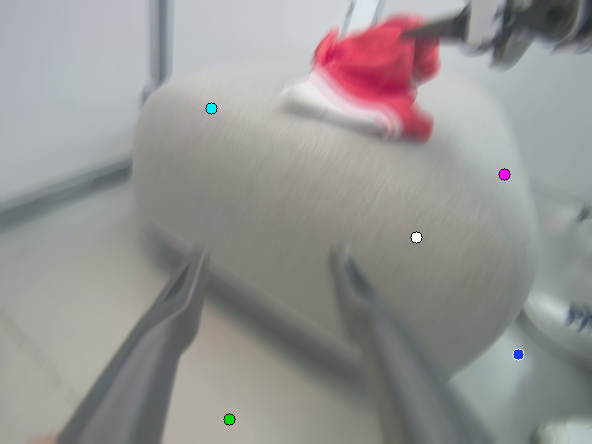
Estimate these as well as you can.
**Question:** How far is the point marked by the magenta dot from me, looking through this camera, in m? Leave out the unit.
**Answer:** 0.374

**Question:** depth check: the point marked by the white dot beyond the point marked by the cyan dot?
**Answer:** No.

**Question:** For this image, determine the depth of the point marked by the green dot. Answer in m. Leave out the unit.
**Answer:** 0.407

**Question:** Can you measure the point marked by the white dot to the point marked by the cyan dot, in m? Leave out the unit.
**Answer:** 0.282

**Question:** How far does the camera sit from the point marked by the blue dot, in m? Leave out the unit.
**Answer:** 0.646

